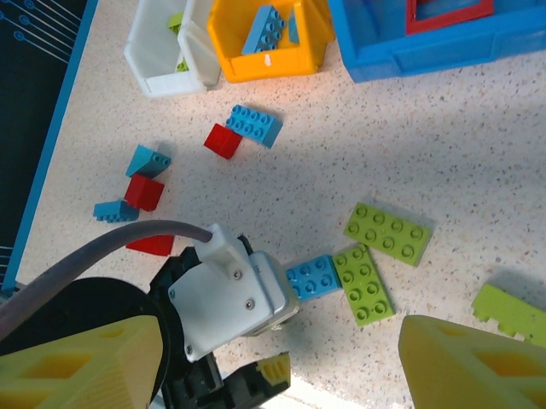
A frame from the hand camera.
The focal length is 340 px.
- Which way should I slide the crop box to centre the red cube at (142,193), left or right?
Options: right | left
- left
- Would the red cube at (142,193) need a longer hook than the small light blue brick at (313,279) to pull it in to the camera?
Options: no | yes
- yes
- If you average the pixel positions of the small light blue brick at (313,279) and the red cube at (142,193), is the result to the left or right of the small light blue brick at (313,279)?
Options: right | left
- left
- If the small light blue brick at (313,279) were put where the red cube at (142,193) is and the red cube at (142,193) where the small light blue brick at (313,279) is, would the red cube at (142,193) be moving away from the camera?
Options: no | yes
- no
